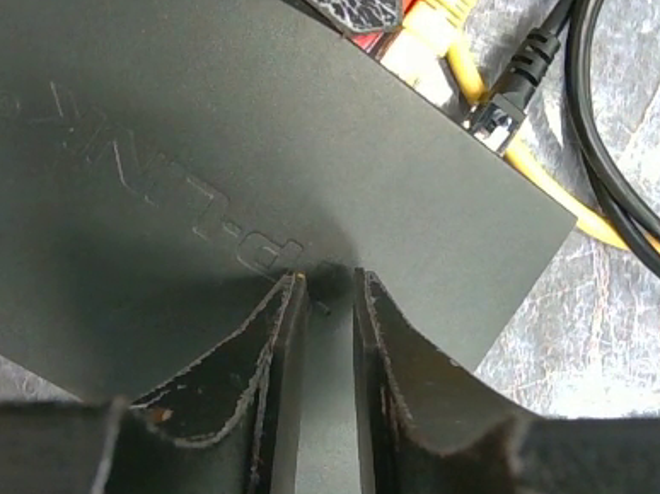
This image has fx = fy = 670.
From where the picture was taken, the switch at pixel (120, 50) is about 5.9 in away.
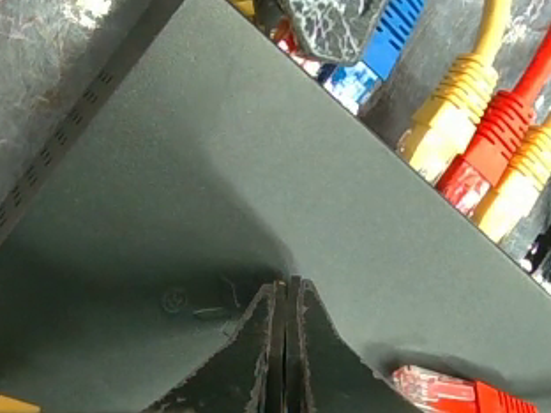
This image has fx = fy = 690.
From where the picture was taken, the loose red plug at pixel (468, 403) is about 6.5 in away.
